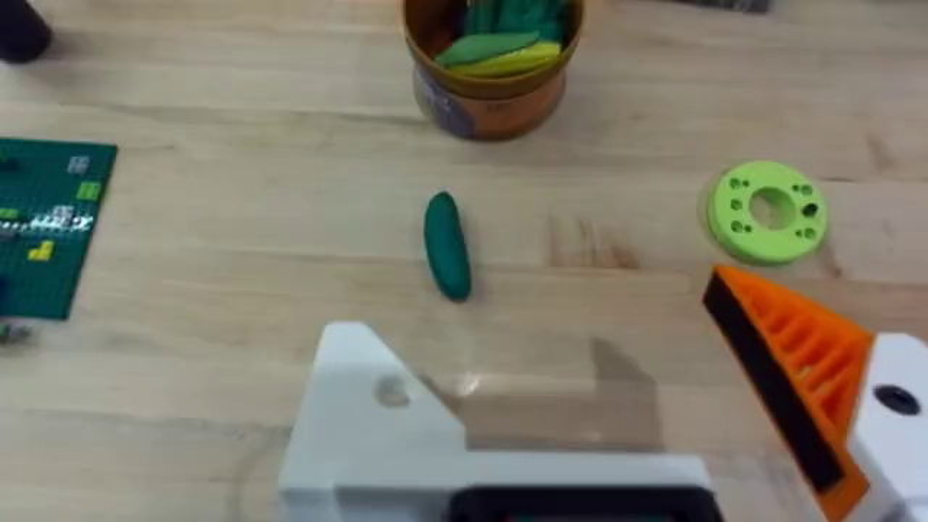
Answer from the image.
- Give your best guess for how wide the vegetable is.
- I'd estimate 33 millimeters.
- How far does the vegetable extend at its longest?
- Around 90 millimeters, longest side.
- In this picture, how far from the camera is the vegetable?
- 411 millimeters, roughly.
